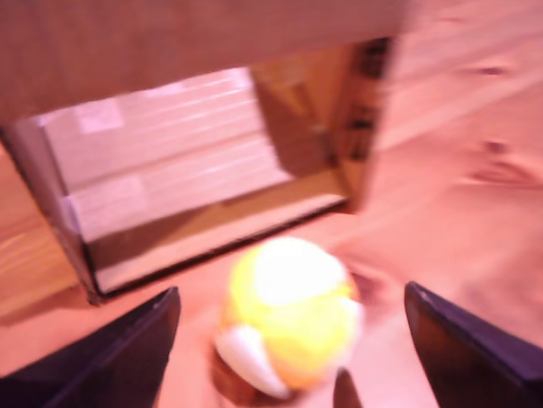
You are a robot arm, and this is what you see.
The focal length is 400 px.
[INFO] estimated depth of the footbag at (x=286, y=325): 5.2 inches
[INFO] the spot at pixel (x=449, y=133) range from camera: 10.9 inches
[INFO] distance camera to the spot at pixel (x=363, y=72): 7.0 inches
[INFO] depth at the spot at pixel (x=444, y=144): 10.6 inches
[INFO] Distance (the footbag at (x=286, y=325), the spot at pixel (x=133, y=231)): 4.0 inches
[INFO] distance the spot at pixel (x=449, y=133) to the spot at pixel (x=181, y=194): 7.3 inches
